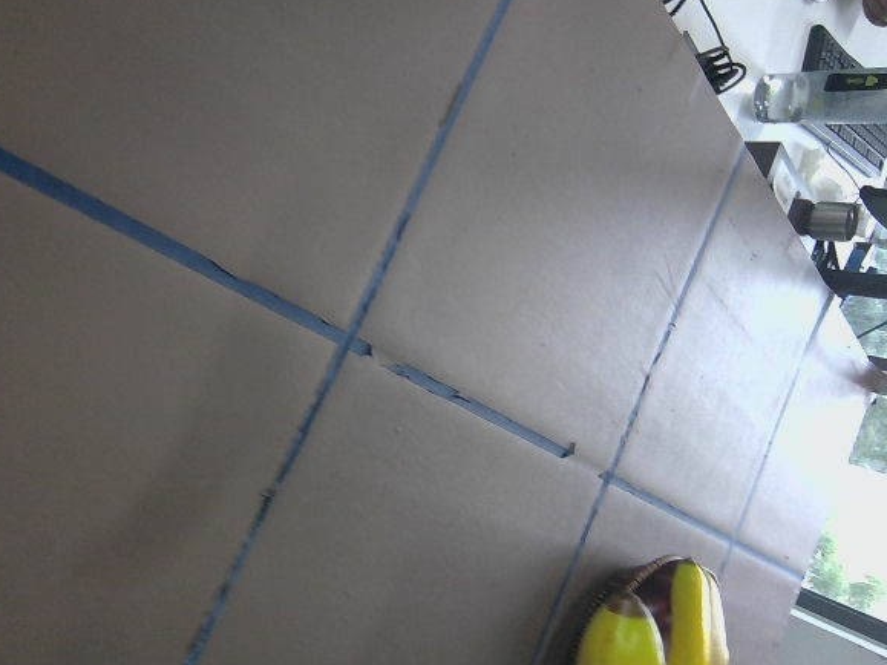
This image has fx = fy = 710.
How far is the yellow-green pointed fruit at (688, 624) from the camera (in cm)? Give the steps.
True size ≈ 4.1 cm
Edge pixels: (671, 623), (710, 626)
Size in the image = √((710 - 671)² + (626 - 623)²) = 39 px
Depth = focal length · true size / size in the image = 710 · 4.1 / 39 = 74.6 cm
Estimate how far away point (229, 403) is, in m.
0.41
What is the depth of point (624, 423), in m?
0.71
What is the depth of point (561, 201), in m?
0.58
